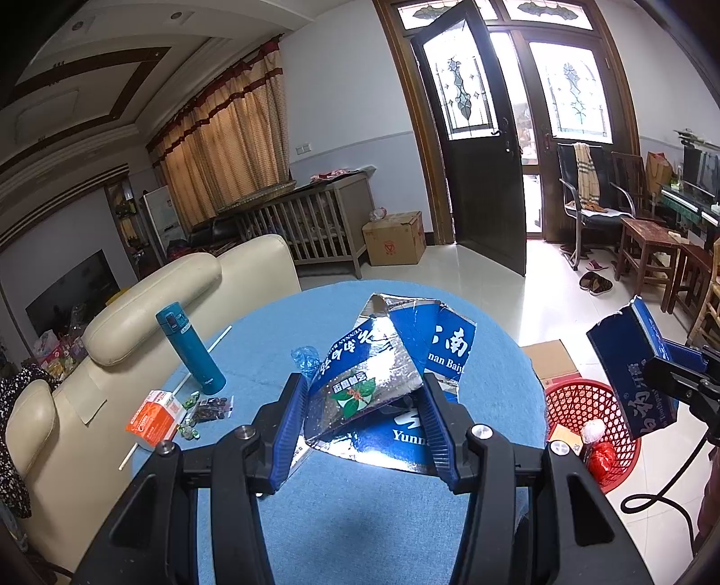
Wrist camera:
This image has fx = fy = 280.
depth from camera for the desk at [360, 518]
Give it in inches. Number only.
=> 11
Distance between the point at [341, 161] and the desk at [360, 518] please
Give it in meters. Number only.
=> 2.73
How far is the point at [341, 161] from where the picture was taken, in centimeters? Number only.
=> 241
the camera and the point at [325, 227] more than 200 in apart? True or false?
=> False
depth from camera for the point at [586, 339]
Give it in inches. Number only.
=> 42
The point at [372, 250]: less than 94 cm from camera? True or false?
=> False
